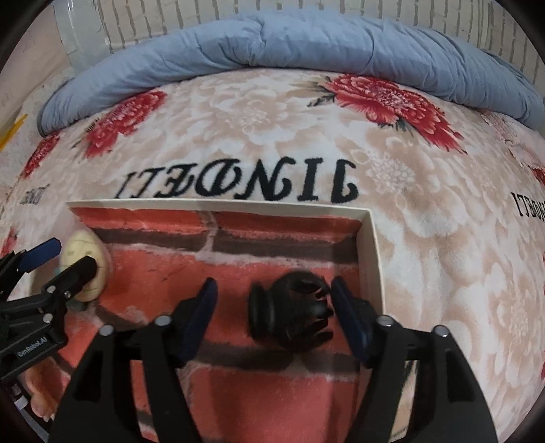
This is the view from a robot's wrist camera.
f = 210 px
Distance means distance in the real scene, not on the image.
> How far is the point at (339,169) away from the point at (308,303)?
140mm
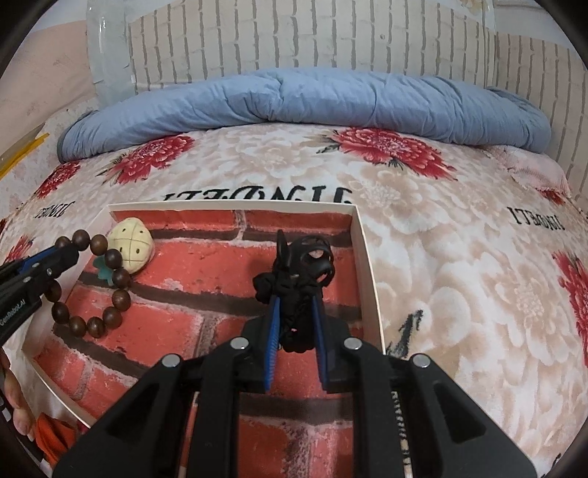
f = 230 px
> How far is the point at (455,300) away from the point at (394,214)?
130mm
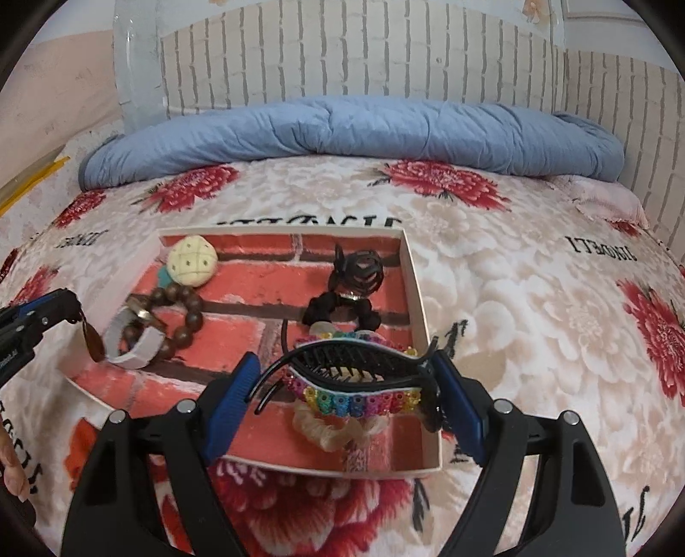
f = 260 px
> How far is the point at (474,402) away from the point at (381,209)?
339mm
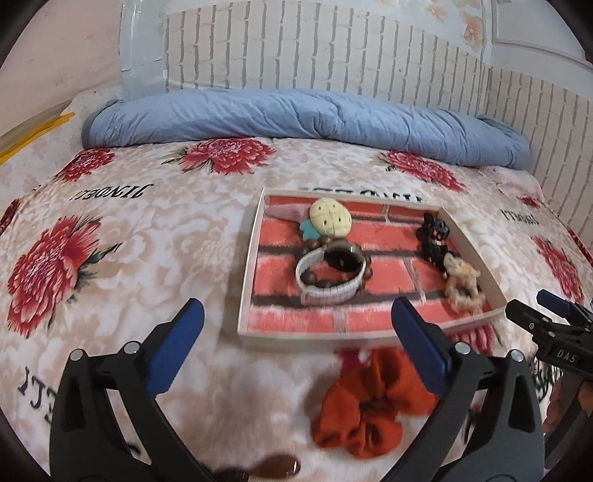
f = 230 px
> How far is the point at (145,263) away from the point at (208,280)?
99mm
